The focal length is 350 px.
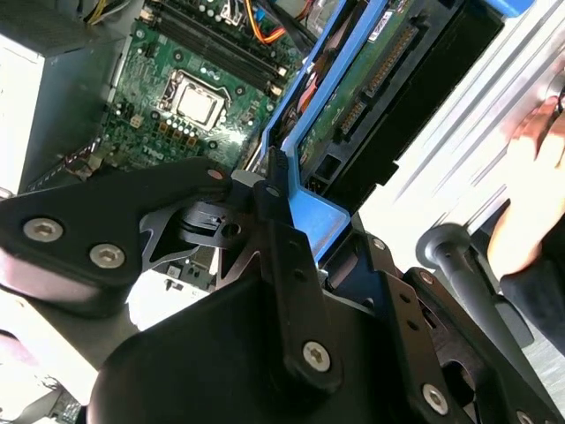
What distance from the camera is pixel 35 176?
32.4cm

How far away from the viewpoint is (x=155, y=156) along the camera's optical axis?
0.437 metres

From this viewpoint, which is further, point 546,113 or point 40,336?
point 546,113

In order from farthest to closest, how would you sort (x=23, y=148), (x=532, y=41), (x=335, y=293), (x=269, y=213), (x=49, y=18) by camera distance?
1. (x=532, y=41)
2. (x=49, y=18)
3. (x=23, y=148)
4. (x=335, y=293)
5. (x=269, y=213)

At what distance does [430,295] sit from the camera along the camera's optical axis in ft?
0.369

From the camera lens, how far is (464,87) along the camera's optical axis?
410mm

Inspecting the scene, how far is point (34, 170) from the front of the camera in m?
0.316

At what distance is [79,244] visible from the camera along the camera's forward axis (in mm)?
69

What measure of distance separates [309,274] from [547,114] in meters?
0.450

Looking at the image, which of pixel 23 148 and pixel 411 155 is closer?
pixel 23 148

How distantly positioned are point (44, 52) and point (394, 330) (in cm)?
29.9

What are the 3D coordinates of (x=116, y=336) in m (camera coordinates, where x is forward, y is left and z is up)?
(0.068, 0.032, -0.025)

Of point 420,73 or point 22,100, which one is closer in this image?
point 420,73

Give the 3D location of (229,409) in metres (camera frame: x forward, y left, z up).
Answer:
(0.057, 0.009, -0.033)

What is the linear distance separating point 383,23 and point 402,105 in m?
0.032

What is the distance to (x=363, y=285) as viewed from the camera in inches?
4.40

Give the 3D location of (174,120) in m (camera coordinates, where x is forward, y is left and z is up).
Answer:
(0.413, 0.127, 0.105)

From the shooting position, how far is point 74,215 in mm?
74

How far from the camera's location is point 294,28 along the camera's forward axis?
30.5cm

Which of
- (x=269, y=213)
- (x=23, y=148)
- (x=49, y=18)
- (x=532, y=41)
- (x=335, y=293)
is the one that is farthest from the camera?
(x=532, y=41)

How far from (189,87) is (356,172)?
0.309m

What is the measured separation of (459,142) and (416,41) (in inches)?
14.87

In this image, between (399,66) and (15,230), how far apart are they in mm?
118
